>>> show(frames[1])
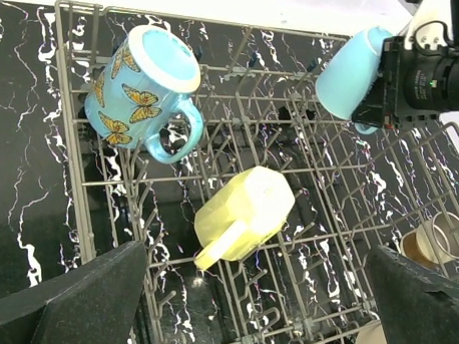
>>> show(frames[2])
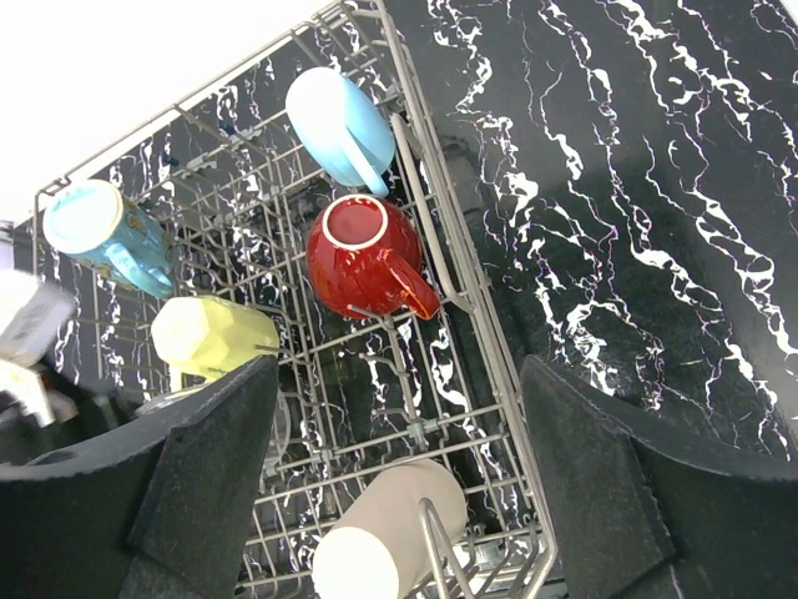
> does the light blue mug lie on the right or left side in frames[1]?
left
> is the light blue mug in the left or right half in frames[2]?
left
